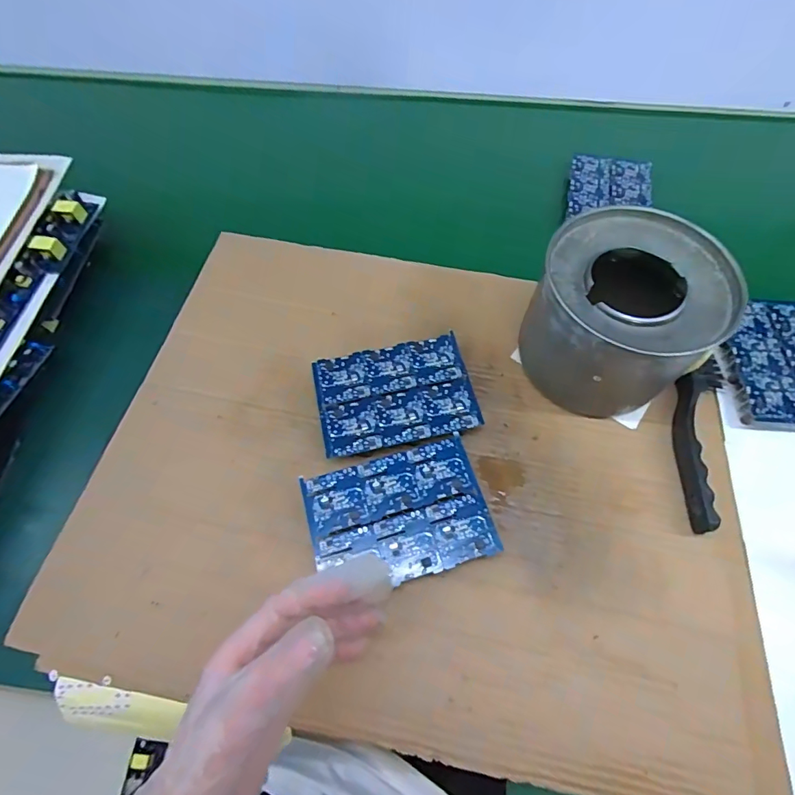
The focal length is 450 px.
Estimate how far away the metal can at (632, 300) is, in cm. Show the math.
Edge pixels: (525, 313), (744, 313)
Actual span: about 18.6 cm
Span in the image = 744 - 525 = 219 px
Depth = focal length * actual span / span in the image = 450 * 18.6 / 219 = 38.2 cm
